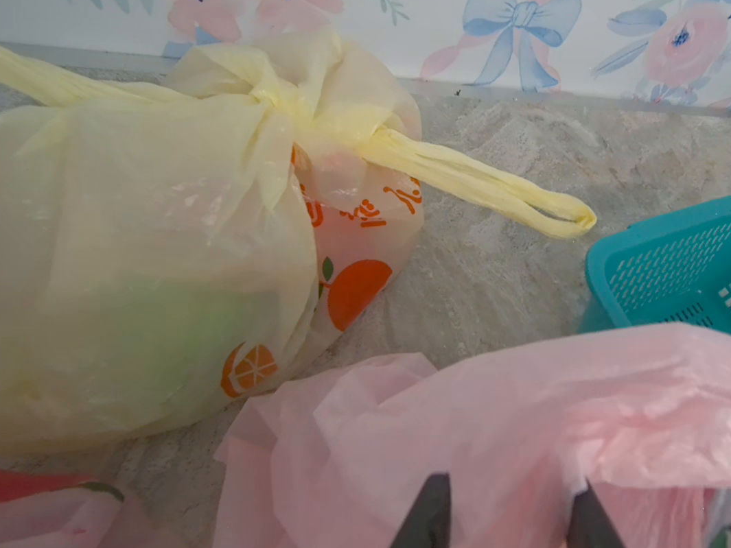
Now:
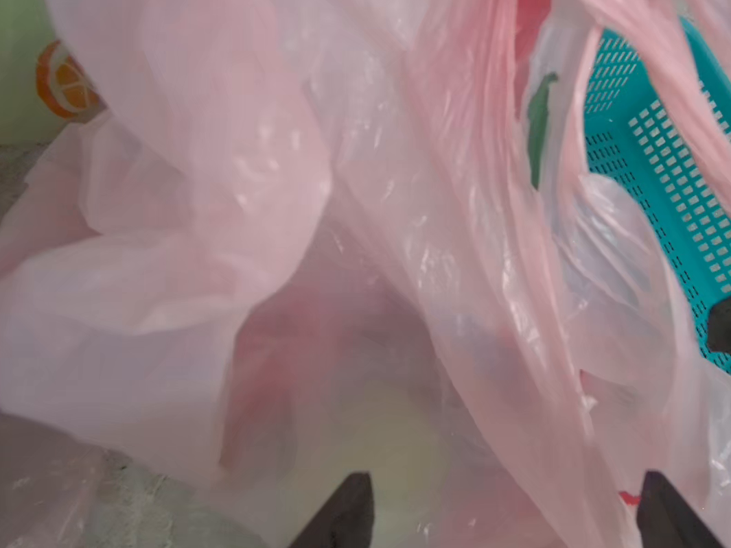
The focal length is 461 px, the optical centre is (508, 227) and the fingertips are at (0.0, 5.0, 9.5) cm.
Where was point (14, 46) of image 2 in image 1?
[209, 356]
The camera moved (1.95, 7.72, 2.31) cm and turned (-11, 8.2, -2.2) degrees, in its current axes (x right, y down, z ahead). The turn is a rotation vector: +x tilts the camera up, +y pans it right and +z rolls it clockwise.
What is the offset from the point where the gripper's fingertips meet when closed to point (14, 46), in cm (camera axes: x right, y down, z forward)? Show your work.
In image 1: (209, 356)
Lens distortion: small, but non-square pixels can throw off triangulation
Estimated depth ≈ 17.9 cm
Right of the camera ≈ -19.2 cm
Down from the camera ≈ -6.6 cm
From the fingertips = (right, down, depth) − fingertips = (-19.2, -6.6, 17.9) − (0.0, 5.0, 9.5) = (-19.2, -11.6, 8.4) cm
Would closing now pinch that exact spot? no
